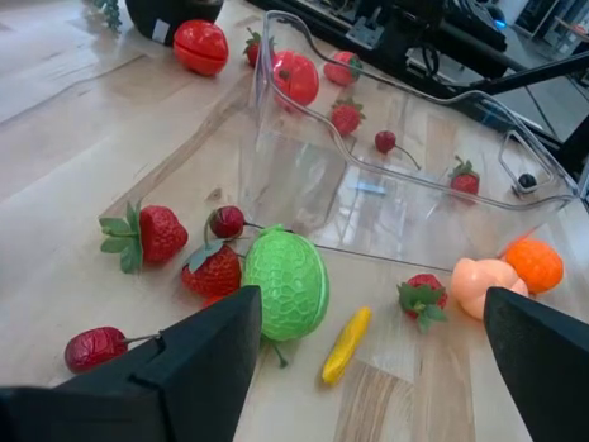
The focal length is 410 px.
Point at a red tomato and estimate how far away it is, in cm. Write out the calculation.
Location: (200, 43)
Edges: (174, 48), (227, 48)
Span in the image = 227 − 174 = 53 px
Actual span ≈ 4.4 cm
Depth = focal length × actual span / span in the image = 410 × 4.4 / 53 = 34.0 cm
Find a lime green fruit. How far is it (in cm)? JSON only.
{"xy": [285, 267], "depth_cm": 20.7}
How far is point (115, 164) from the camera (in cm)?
24.7
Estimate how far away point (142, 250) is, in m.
0.21
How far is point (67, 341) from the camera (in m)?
0.17
